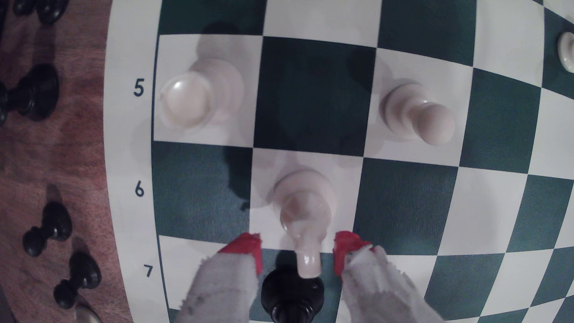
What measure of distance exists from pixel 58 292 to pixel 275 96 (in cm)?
11.9

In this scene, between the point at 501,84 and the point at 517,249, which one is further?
the point at 517,249

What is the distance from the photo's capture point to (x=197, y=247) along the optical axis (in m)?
0.132

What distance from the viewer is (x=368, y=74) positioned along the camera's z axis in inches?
4.49

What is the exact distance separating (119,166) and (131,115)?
20 millimetres

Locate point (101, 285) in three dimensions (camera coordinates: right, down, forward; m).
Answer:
(-0.094, 0.055, 0.140)

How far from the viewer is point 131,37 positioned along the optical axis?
10.8 cm

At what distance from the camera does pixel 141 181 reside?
0.124 meters

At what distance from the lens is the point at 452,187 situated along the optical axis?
12.6 centimetres

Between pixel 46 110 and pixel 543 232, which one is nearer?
pixel 46 110

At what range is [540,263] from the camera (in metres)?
0.139

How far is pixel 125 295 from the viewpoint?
5.55 inches

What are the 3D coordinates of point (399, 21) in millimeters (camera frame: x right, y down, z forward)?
(32, -48, 108)

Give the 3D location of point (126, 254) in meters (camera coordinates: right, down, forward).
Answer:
(-0.073, 0.036, 0.133)

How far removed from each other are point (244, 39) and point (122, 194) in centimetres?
7.3

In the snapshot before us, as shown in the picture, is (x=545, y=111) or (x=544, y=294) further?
(x=544, y=294)

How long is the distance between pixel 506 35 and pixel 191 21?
11.3 centimetres

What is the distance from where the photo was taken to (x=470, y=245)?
0.134 meters

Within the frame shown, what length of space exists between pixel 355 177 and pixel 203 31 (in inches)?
2.80

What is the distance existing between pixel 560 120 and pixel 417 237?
0.084m

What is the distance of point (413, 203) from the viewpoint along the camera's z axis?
0.418ft
